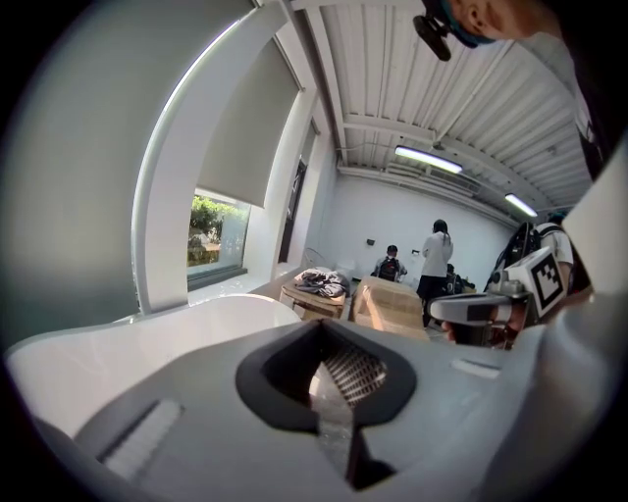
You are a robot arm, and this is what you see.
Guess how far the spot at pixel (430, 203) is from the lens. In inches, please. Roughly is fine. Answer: 111 in
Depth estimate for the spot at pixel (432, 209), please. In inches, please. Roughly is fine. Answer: 111 in
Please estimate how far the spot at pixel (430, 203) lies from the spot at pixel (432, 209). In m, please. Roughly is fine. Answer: 0.14 m
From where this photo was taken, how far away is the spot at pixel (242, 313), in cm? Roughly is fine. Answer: 79 cm
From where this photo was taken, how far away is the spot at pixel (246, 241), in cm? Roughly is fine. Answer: 137 cm
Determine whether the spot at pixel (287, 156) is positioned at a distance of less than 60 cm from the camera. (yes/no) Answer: No
